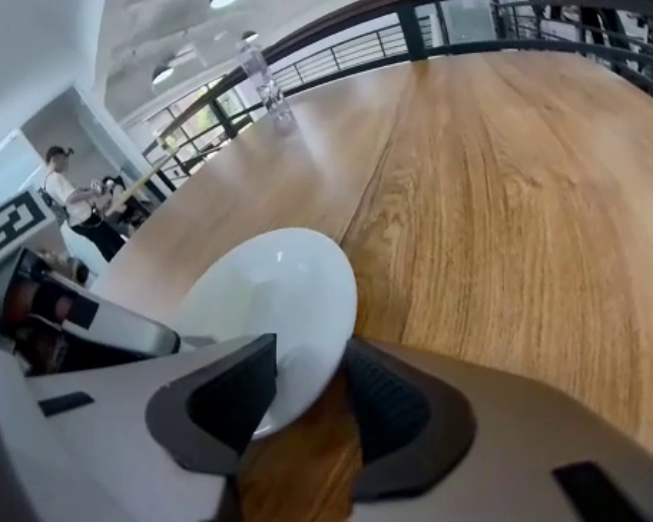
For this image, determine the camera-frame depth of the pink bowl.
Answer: I'd need a view that shows the pink bowl, and this one doesn't.
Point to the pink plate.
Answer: No pink plate in view, so I can't say.
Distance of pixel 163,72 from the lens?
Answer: Pixel 163,72 sits about 105.5 inches away.
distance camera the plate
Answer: That's 5.3 inches.
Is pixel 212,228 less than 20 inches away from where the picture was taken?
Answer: Yes.
